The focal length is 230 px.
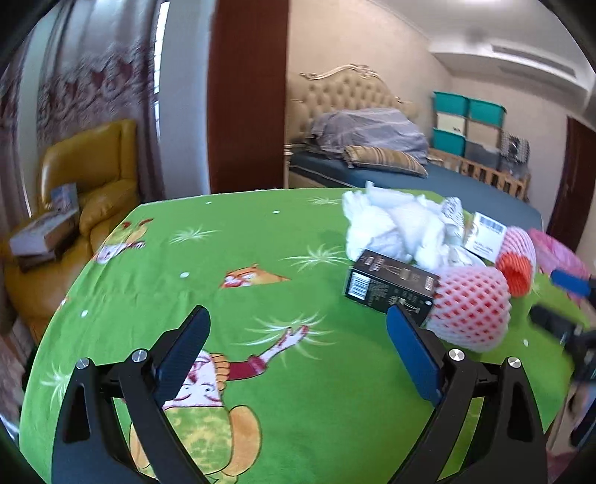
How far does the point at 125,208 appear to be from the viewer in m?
0.864

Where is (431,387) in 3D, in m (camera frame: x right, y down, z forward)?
(0.047, 0.051, 0.061)

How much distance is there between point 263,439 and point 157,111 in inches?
67.31

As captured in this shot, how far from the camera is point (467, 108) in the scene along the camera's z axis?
2243 millimetres

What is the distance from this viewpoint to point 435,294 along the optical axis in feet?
0.565

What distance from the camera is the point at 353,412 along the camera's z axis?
5.04 inches

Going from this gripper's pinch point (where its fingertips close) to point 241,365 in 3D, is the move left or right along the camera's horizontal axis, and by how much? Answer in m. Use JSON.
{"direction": "left", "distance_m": 0.046}

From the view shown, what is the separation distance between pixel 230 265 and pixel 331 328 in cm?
14.5

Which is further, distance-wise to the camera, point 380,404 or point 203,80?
point 203,80

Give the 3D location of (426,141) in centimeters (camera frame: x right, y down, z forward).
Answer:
(131.1, -108.9, 195.5)

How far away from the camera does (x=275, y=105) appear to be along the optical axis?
69.3cm

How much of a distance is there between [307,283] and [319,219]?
0.165 metres

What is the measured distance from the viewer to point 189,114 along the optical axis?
1.151m

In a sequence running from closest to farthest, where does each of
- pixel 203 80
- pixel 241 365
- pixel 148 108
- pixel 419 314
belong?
pixel 241 365 → pixel 419 314 → pixel 203 80 → pixel 148 108

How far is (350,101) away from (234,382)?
8.157ft

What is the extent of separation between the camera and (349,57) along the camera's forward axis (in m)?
1.834

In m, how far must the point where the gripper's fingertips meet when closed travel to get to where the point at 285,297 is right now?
0.100

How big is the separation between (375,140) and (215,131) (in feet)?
4.916

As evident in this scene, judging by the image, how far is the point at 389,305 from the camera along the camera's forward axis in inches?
7.78

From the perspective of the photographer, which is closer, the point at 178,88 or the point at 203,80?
the point at 203,80

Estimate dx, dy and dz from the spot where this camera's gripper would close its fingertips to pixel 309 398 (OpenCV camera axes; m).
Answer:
(0.007, 0.075, 0.008)

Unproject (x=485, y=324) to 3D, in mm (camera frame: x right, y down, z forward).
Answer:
(150, 63, 132)

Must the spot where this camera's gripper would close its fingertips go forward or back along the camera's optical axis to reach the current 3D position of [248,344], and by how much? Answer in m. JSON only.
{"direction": "forward", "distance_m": 0.047}

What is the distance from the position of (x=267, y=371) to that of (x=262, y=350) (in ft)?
0.068

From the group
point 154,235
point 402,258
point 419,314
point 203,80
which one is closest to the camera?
point 419,314

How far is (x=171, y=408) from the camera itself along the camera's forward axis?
0.116m

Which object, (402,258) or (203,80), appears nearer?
(402,258)
